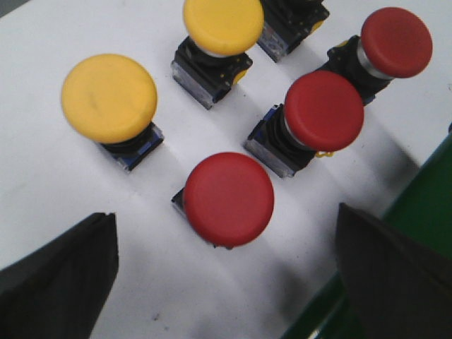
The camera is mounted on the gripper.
If the image were flipped horizontally, which would be further left, the red-capped button at (228,191) or the yellow button at (109,93)?
=> the red-capped button
Scanning the photo from top to bottom, do you reach the red-capped button at (228,191) before the yellow button at (109,93)?
=> no
Does a tool sliding straight from the yellow button at (109,93) to the red-capped button at (228,191) move toward the image's right edge?
=> yes
